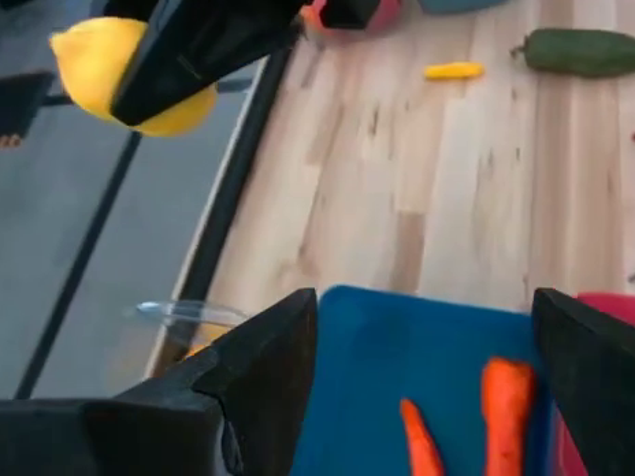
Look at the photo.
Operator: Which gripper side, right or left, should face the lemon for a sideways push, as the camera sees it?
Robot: left
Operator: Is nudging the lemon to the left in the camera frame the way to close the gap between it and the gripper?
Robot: no
